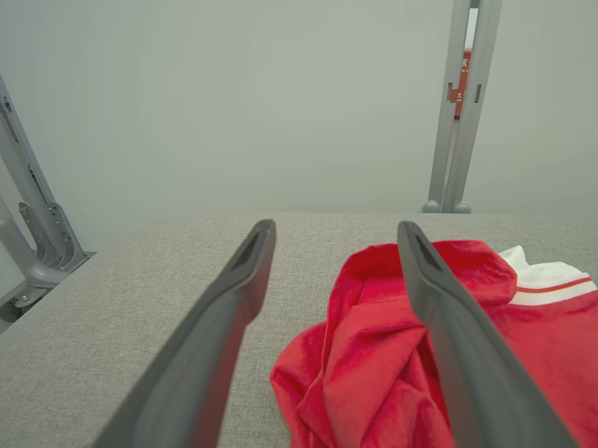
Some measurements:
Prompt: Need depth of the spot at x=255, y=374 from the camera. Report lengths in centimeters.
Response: It's 22 cm away.

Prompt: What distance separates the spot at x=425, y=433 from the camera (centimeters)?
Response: The spot at x=425, y=433 sits about 13 cm away.

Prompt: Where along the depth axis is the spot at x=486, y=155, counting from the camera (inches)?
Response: Its depth is about 24 in.

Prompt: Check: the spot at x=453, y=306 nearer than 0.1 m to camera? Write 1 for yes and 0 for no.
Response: 1

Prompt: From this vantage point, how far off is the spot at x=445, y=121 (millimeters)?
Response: The camera is 595 mm from the spot at x=445, y=121.

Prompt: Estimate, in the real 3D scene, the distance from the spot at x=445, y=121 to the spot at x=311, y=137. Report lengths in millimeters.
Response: Best guess: 285 mm.

